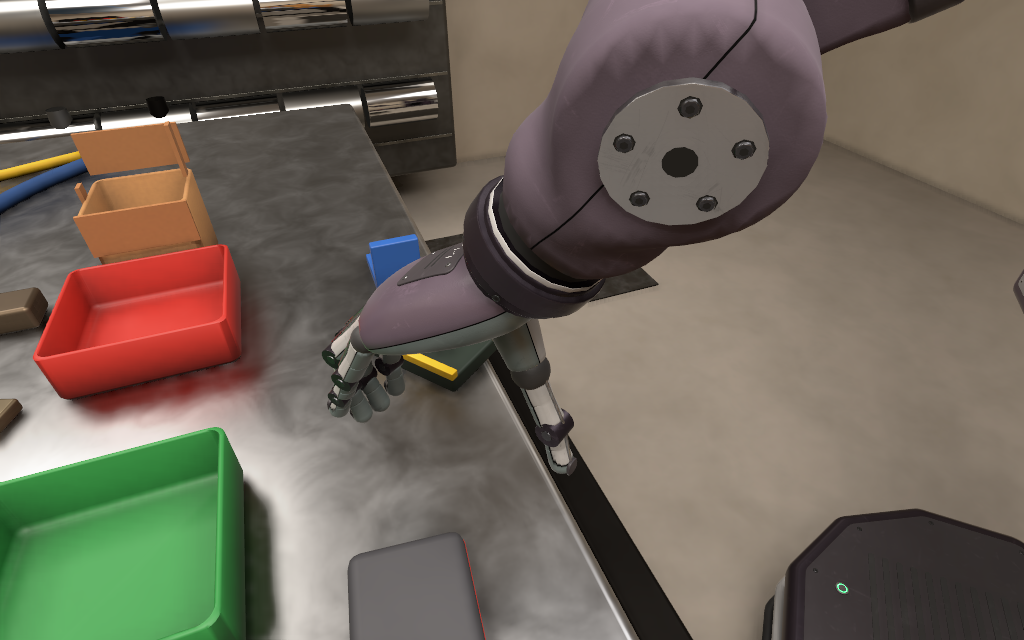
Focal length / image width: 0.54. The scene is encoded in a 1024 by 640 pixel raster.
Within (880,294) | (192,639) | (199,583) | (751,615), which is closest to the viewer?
(192,639)

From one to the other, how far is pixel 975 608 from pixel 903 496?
51.2 centimetres

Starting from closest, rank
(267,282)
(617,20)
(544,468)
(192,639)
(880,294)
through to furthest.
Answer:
(617,20)
(192,639)
(544,468)
(267,282)
(880,294)

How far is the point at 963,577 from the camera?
97.1 centimetres

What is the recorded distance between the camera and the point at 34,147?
0.981 meters

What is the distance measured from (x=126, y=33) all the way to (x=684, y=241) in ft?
6.895

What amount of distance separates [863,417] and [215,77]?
2.378 meters

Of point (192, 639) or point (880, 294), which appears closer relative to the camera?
point (192, 639)

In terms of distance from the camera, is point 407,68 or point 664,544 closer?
point 664,544

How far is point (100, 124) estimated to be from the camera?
1.860 metres

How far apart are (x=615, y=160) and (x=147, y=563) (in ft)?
1.308

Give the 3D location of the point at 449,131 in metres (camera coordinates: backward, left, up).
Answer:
(-2.425, 0.269, 0.810)

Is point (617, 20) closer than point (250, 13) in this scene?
Yes

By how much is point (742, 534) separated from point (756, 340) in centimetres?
75.7

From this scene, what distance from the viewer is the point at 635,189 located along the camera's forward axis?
0.550 ft

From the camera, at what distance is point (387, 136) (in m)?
2.340

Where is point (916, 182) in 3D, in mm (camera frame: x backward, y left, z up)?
(-2844, -2039, 693)

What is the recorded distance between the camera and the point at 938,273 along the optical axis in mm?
2184

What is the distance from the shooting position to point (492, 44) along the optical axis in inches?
110.21

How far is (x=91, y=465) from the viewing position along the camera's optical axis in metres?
0.382

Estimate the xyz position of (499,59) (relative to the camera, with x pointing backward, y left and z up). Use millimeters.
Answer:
(-2854, 63, 1318)

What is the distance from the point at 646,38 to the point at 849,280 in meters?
2.371

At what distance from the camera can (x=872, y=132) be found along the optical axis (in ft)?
9.969
